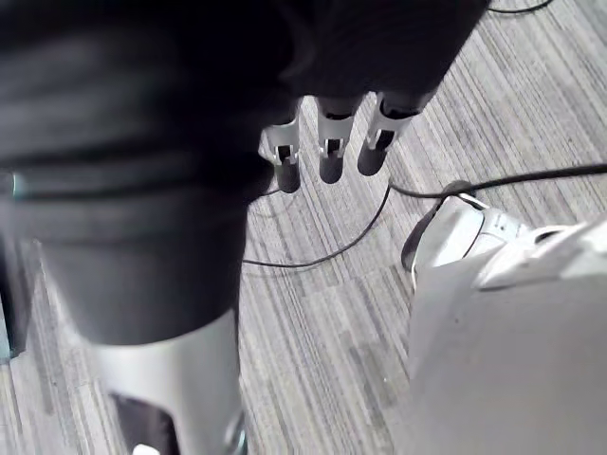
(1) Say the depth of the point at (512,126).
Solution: 0.521 m.
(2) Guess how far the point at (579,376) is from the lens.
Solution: 0.101 m.
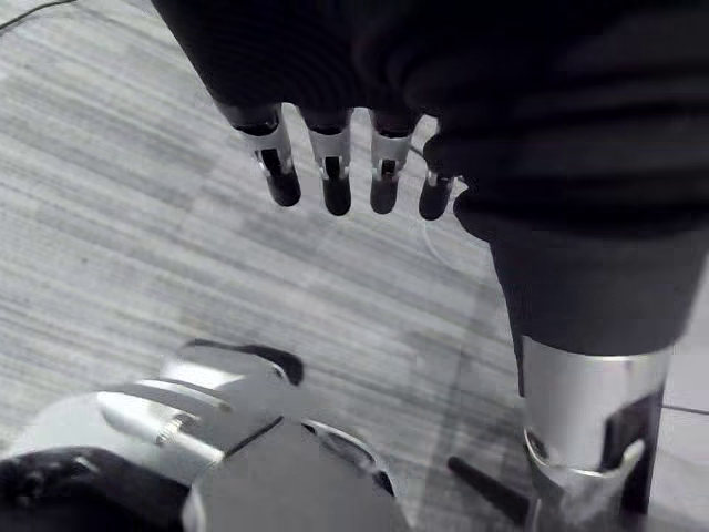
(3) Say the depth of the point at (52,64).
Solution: 0.543 m.
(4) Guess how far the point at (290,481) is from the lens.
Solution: 0.173 m.
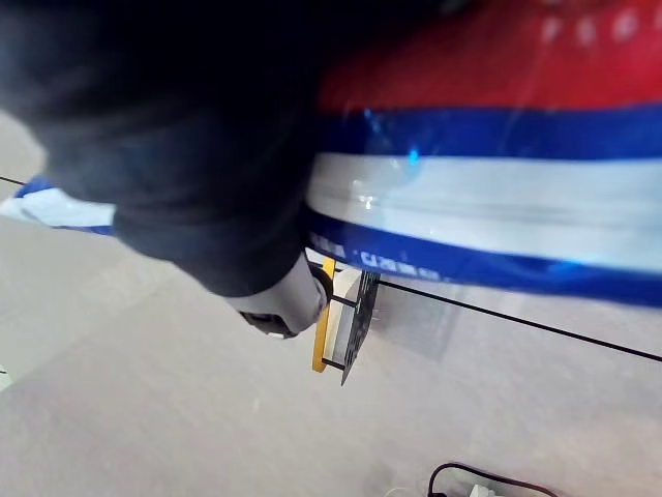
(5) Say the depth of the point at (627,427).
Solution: 0.388 m.
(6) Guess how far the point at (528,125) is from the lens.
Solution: 0.051 m.
